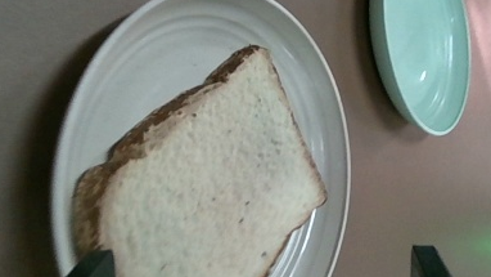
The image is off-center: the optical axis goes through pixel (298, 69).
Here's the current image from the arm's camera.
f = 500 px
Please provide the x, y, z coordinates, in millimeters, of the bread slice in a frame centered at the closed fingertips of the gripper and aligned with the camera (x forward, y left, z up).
(81, 39, -1)
